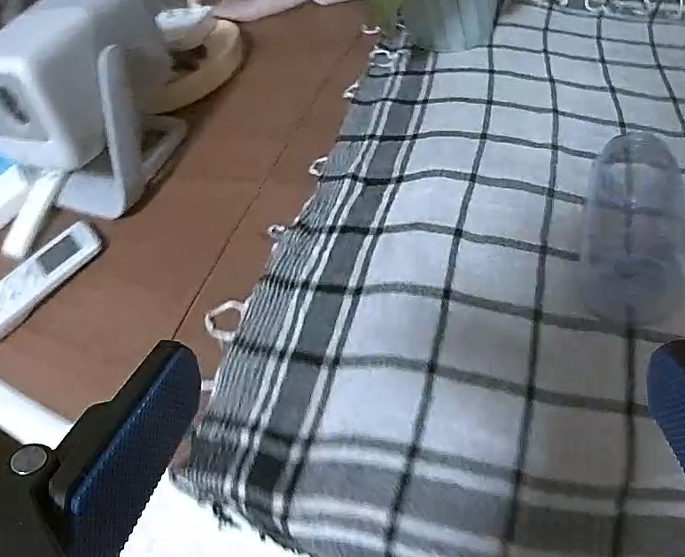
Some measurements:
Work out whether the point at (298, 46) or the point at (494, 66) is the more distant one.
point at (298, 46)
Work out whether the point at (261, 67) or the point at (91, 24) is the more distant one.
point at (261, 67)
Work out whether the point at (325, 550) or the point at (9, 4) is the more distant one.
point at (9, 4)
